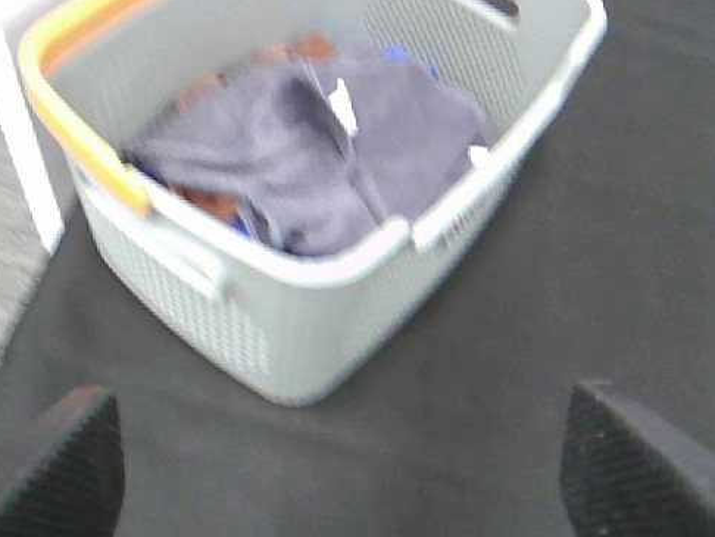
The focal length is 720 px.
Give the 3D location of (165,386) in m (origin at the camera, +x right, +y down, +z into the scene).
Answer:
(-0.141, 0.086, 0.533)

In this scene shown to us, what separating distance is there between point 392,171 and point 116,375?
262mm

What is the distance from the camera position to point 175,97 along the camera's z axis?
597 mm

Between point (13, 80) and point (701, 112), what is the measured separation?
2.221 ft

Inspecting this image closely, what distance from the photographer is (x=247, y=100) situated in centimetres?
58.3

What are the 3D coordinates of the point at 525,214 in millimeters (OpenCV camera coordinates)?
(156, -51, 676)

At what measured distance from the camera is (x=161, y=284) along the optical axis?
1.614 ft

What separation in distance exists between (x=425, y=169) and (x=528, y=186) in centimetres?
14.0

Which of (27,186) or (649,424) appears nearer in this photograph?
(649,424)

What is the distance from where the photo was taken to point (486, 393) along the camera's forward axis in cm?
56.8

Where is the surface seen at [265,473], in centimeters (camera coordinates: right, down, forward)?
(-6.4, 14.2, 51.0)

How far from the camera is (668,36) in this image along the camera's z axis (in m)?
0.86

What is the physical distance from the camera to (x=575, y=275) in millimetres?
645

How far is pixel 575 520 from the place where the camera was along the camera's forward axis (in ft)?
0.39

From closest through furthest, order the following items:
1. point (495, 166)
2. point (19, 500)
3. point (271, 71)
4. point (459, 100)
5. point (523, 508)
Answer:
point (19, 500) → point (495, 166) → point (523, 508) → point (271, 71) → point (459, 100)

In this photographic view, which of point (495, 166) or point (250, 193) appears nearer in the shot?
point (495, 166)

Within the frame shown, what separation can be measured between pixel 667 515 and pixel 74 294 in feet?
1.76

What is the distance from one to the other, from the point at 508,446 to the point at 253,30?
0.41 metres

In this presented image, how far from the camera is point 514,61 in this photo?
632 mm

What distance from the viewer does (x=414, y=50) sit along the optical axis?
694mm

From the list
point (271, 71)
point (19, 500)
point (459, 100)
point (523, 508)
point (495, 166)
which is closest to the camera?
point (19, 500)

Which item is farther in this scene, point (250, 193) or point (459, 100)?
point (459, 100)

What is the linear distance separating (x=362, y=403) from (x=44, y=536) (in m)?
0.46
